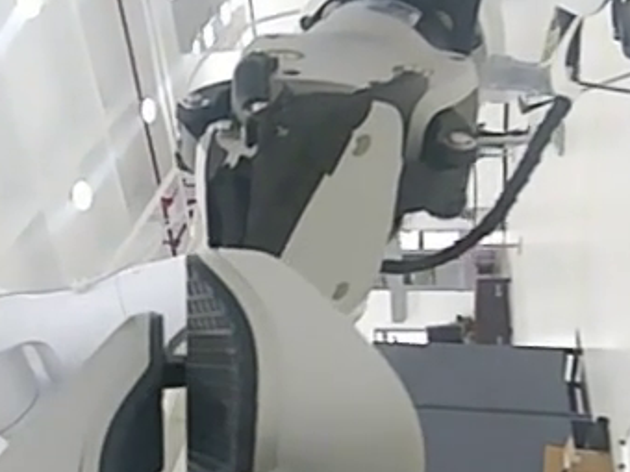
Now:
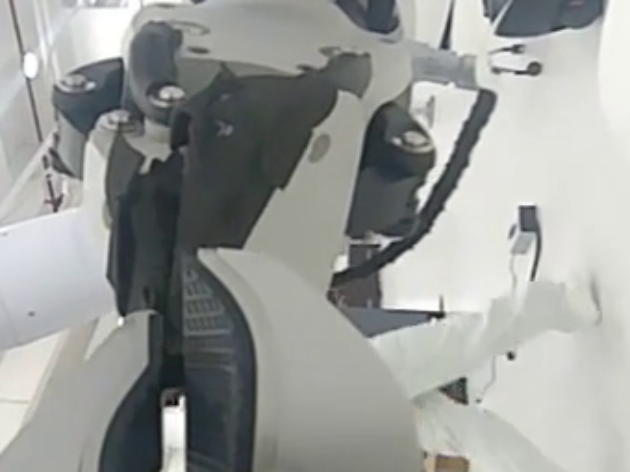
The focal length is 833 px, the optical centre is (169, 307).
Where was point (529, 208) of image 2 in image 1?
out of view
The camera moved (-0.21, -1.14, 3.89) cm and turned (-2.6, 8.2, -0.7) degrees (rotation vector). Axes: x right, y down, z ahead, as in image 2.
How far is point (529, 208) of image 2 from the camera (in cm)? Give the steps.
In image 1: out of view, so can't triangulate
Estimated depth ≈ 357.7 cm
